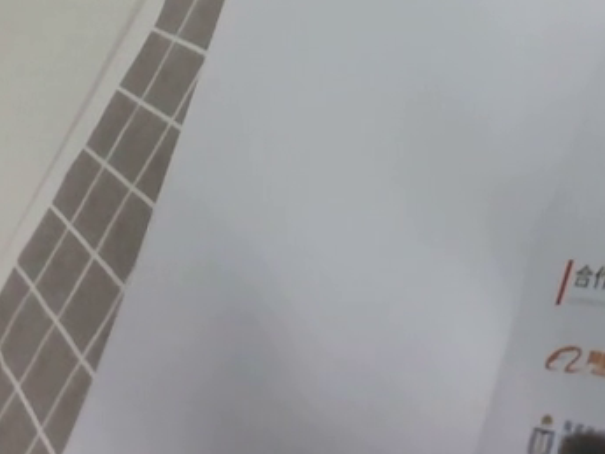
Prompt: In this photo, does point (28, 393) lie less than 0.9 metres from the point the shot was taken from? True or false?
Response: true

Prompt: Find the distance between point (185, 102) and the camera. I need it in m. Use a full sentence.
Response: Relative to the camera, point (185, 102) sits at a depth of 0.519 metres.

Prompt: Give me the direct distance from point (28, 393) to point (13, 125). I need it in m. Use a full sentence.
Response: In the real scene, point (28, 393) and point (13, 125) are separated by 0.258 metres, point to point.

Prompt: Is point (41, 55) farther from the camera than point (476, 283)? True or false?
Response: true

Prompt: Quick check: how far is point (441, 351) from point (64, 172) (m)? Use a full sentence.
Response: The segment joining point (441, 351) and point (64, 172) has a length of 0.361 metres.

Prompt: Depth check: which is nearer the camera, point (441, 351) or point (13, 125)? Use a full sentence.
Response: Comparing point (441, 351) and point (13, 125), the smaller distance from the camera belongs to point (441, 351).

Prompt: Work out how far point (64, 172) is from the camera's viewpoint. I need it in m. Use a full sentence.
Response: The distance from the camera to point (64, 172) is 0.605 metres.

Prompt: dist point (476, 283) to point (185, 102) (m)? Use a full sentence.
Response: Measured in 3D, the distance from point (476, 283) to point (185, 102) is 0.259 metres.

